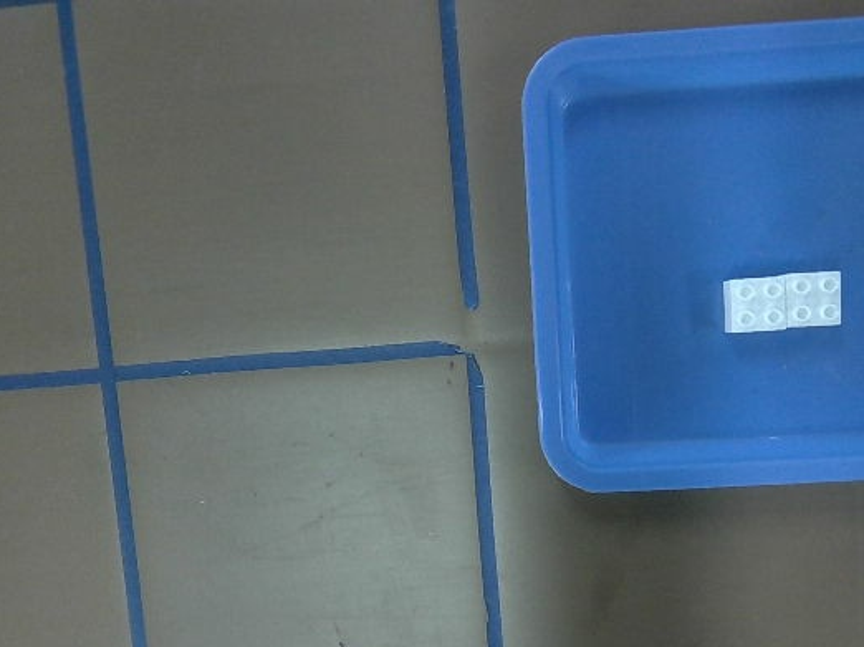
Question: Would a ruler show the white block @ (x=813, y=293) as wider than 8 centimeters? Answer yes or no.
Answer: no

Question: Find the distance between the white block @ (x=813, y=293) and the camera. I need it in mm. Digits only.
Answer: 458

